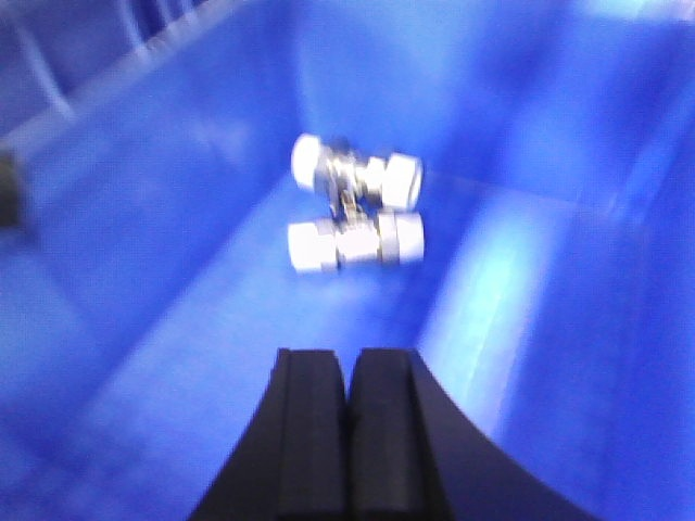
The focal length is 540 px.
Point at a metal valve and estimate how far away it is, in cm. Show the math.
Position in the image: (327, 170)
Edge pixels: (292, 168), (418, 195)
Size in the image = √((418 - 292)² + (195 - 168)²) = 129 px
Real size ≈ 10.7 cm
Depth = focal length × real size / size in the image = 540 × 10.7 / 129 = 44.8 cm
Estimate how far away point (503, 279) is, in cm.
38.1
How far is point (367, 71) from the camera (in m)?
0.42
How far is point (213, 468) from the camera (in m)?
0.29
